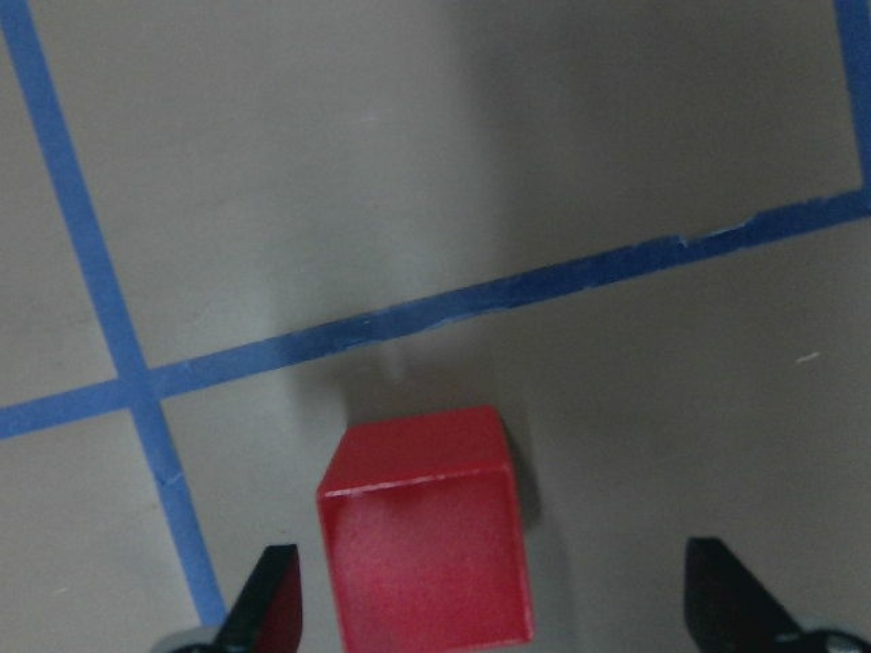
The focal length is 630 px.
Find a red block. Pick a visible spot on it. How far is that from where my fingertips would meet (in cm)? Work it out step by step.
Where the fingertips would meet: at (488, 555), depth ≈ 16.0 cm
Red block: at (418, 510), depth ≈ 15.4 cm
Ahead = object depth - fingertip depth = 15.4 - 16.0 = -0.6 cm
Right of the fingertips ≈ -1.7 cm
Down from the fingertips ≈ -1.3 cm
Distance = sqrt(ahead^2 + right^2 + down^2) = sqrt((-0.6)^2 + (-1.7)^2 + (-1.3)^2) = 2.2 cm
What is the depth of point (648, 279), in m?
0.193
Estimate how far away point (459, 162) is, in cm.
18.8
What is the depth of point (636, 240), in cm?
19.1
